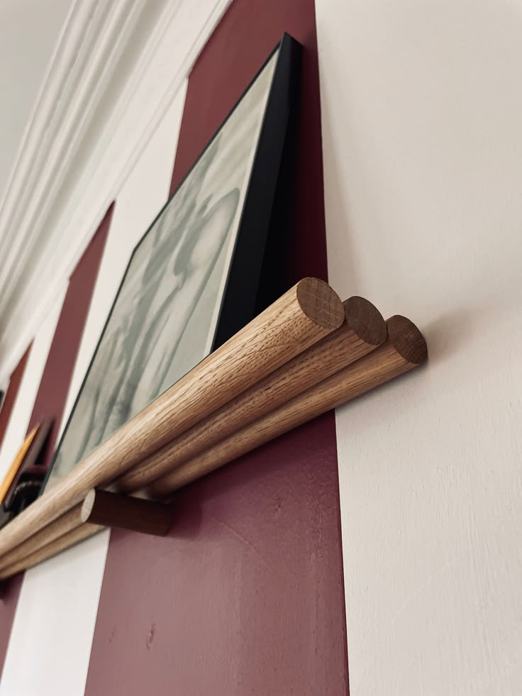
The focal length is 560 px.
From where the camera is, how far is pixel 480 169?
0.41 metres

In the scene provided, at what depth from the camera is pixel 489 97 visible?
0.42 meters

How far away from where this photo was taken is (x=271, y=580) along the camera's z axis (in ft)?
1.49

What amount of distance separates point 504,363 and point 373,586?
16cm

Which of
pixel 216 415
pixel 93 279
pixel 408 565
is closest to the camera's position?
pixel 408 565

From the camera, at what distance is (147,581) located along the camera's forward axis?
0.64 metres

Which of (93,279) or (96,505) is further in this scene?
(93,279)

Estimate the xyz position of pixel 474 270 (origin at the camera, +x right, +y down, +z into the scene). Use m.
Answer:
(0.15, -0.05, 0.39)

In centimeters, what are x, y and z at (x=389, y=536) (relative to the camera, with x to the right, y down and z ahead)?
(8, 12, 37)

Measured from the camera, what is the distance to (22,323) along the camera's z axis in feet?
8.02

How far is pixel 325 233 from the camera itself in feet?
1.85

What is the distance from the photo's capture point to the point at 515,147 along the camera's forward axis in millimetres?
387

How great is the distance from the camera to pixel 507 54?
1.38ft

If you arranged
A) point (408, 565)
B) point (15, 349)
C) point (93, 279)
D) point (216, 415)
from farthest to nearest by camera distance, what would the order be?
point (15, 349), point (93, 279), point (216, 415), point (408, 565)

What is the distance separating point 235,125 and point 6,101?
131 centimetres

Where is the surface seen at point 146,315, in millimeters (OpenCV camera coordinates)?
(-166, -47, 816)

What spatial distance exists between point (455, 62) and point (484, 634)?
1.41ft

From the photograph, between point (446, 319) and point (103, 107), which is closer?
point (446, 319)

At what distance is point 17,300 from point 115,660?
6.96 feet

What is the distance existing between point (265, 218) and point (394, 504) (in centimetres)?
35

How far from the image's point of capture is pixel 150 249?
3.12ft

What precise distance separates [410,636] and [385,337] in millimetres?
179

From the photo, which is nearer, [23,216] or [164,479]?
[164,479]
